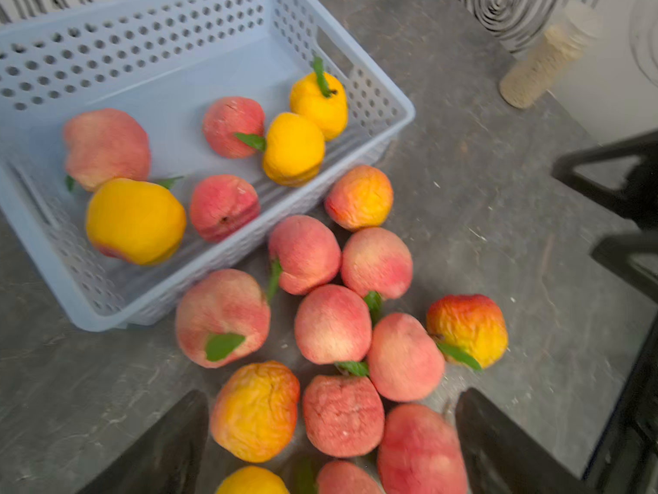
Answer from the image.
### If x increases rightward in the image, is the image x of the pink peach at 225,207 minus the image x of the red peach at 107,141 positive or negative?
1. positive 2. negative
1

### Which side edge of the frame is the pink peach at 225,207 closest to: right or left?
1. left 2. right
1

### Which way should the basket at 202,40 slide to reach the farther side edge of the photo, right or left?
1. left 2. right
2

